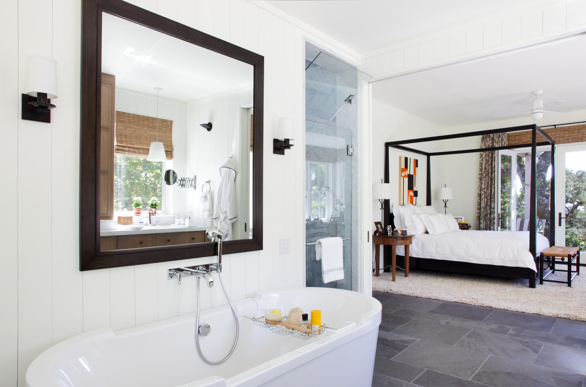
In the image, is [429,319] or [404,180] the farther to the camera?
[404,180]

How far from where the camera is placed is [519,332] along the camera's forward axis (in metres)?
3.22

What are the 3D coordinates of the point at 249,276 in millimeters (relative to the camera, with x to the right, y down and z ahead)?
(-288, 552, 2459)

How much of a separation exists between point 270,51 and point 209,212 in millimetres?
1263

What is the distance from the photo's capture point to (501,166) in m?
7.32

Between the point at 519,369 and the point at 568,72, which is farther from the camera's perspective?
the point at 568,72

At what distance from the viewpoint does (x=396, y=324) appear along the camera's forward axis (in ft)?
11.4

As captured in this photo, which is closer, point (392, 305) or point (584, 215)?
point (392, 305)

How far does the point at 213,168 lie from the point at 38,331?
1.18 m

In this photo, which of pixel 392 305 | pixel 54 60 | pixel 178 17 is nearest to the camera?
pixel 54 60

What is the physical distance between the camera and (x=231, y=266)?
235 centimetres

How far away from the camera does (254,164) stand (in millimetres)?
2496

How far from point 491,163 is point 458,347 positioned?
5417 millimetres

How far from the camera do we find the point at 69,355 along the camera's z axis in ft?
4.78

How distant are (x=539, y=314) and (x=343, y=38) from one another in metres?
3.31

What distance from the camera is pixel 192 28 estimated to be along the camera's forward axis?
216 centimetres

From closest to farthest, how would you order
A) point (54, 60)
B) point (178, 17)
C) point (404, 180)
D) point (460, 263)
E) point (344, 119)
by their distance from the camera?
point (54, 60) < point (178, 17) < point (344, 119) < point (460, 263) < point (404, 180)

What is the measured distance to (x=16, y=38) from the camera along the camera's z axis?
1.53 m

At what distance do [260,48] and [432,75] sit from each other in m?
2.89

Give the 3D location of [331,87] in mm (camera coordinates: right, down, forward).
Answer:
(336, -920, 3211)

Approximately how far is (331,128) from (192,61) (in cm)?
142

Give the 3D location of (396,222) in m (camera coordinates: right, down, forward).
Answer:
(1.66, 0.47, 5.92)

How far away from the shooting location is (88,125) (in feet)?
5.58
